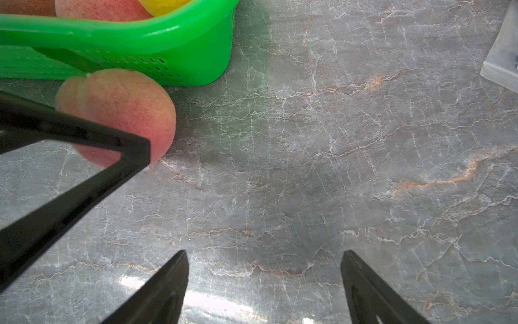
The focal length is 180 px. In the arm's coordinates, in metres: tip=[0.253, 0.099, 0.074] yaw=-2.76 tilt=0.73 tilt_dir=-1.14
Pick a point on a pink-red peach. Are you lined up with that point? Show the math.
Pink-red peach: at (117, 98)
Going straight down, the gripper lands at: (266, 242)
Error right in the image ~ -0.097 m
Error up in the image ~ 0.089 m
Image right, in the arm's axes = (cos(yaw), sin(yaw)) = (cos(-2.76), sin(-2.76)) = (-0.928, -0.372)
Image up, in the arm's axes = (-sin(yaw), cos(yaw)) = (0.372, -0.928)
Move = error right * image right + error up * image up = -0.097 * (-0.928, -0.372) + 0.089 * (0.372, -0.928) = (0.123, -0.047) m
Target = tip + move = (0.253, 0.099) + (0.123, -0.047) = (0.376, 0.052) m
Length of the move = sqrt(0.123**2 + (-0.047)**2) = 0.132 m
Lined up (within 0.02 m)? 0.132 >= 0.02, so no
